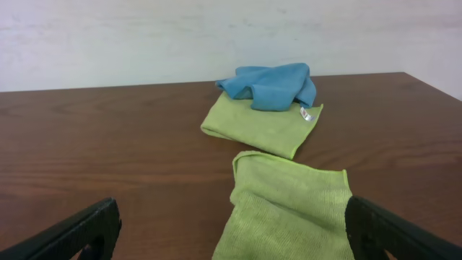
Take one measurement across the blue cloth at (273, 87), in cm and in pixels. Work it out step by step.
Physical span ≈ 19.3 cm
Opposite edges: (225, 91), (314, 85)
Span in pixels = sqrt((314 - 225)^2 + (91 - 85)^2) = 89 px
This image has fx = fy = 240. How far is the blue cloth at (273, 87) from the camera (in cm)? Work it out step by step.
Distance = focal length * physical span / span in pixels = 240 * 19.3 / 89 = 52.0 cm
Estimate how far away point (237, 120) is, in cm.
41.8
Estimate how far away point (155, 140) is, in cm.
40.8
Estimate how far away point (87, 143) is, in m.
0.402
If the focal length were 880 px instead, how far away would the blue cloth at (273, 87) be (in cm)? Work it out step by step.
Distance = focal length * physical span / span in pixels = 880 * 19.3 / 89 = 190.8 cm
